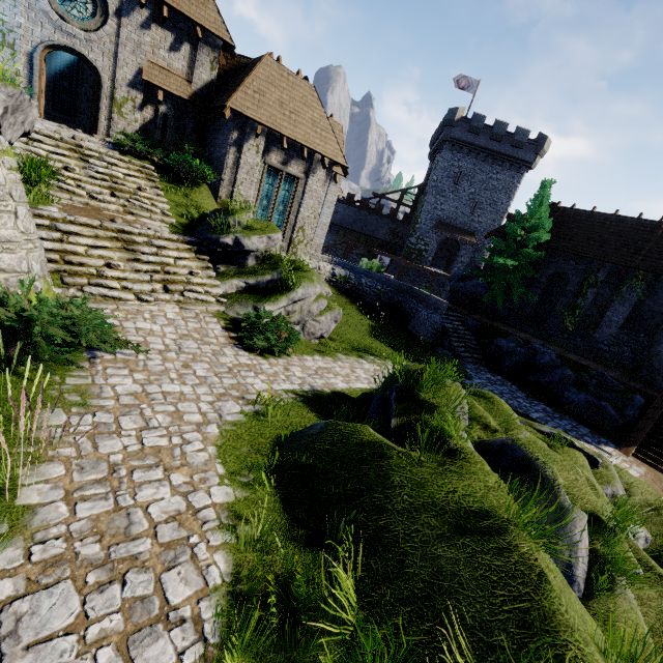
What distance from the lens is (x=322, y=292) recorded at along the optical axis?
13250 mm

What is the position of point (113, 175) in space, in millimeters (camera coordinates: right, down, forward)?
(-7832, -5600, 11906)

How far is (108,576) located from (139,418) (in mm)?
2608

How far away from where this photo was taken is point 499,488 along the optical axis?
4.80m

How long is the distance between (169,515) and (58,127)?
15.7m

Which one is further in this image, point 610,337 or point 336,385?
point 610,337

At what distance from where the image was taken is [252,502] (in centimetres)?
469

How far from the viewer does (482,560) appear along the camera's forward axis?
3.71m

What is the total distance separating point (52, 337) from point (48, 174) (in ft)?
23.5

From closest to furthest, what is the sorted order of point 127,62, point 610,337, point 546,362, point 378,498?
point 378,498
point 127,62
point 546,362
point 610,337

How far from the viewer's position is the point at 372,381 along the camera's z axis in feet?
36.2

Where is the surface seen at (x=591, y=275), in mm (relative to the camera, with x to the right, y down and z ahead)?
(17002, -3699, 21719)

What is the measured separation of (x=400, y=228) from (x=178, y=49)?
32.3 m

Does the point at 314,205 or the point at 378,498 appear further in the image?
the point at 314,205

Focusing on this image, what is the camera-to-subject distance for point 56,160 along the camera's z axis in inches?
423

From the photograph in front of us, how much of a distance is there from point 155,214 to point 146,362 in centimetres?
756

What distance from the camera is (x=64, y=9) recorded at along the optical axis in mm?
12602

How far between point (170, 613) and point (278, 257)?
440 inches

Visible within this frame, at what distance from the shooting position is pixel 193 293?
34.0ft

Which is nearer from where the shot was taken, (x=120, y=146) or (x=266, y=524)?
(x=266, y=524)

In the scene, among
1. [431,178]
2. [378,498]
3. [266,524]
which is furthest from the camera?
[431,178]

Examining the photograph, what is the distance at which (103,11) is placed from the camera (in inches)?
516

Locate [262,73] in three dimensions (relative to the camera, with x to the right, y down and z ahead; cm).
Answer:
(-322, -1207, 1548)
